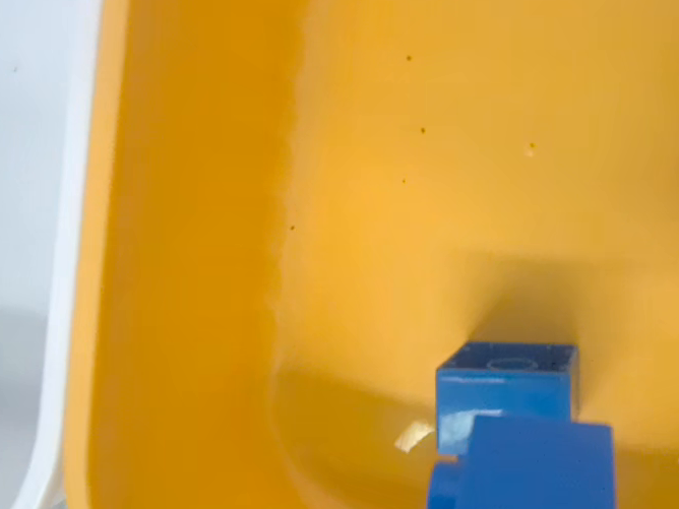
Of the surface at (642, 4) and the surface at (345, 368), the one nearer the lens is the surface at (642, 4).
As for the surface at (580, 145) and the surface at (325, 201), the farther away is the surface at (325, 201).
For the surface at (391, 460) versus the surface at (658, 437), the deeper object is the surface at (391, 460).
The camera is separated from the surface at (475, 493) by 8.3 cm.
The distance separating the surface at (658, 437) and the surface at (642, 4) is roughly 10.9 cm.
